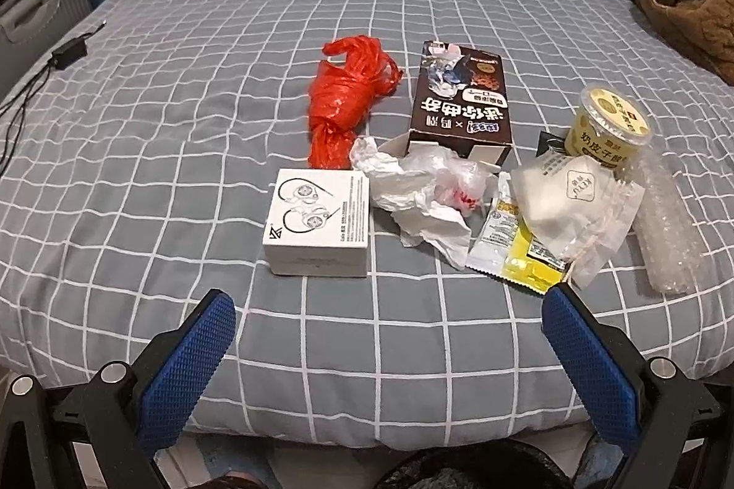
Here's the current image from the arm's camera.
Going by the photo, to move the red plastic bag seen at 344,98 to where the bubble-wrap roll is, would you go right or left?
Right.
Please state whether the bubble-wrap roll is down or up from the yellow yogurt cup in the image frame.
Down.
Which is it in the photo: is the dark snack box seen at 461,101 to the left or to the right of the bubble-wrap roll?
Left.
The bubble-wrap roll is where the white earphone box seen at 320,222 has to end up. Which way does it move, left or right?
Right.
